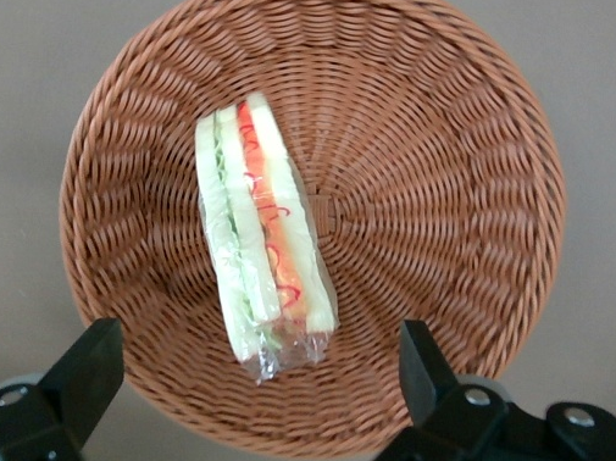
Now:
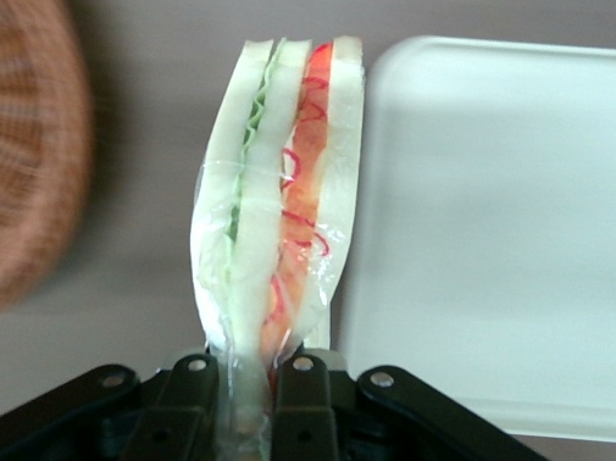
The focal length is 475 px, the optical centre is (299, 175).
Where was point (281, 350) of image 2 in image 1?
moved
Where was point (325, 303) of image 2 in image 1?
moved
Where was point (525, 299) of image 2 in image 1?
out of view
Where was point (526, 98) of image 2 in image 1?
out of view
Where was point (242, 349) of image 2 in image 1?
moved
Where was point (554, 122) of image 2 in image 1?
out of view
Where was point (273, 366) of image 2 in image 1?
moved
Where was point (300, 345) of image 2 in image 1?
on the gripper
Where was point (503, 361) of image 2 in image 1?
out of view
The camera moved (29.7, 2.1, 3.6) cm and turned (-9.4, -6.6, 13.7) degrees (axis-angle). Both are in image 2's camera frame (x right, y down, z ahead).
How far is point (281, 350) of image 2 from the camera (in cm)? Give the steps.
In image 1: it moved, so can't triangulate
Estimated depth ≈ 11.9 cm
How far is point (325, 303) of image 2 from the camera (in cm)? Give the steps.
In image 1: it moved, so can't triangulate
Estimated depth ≈ 12.5 cm
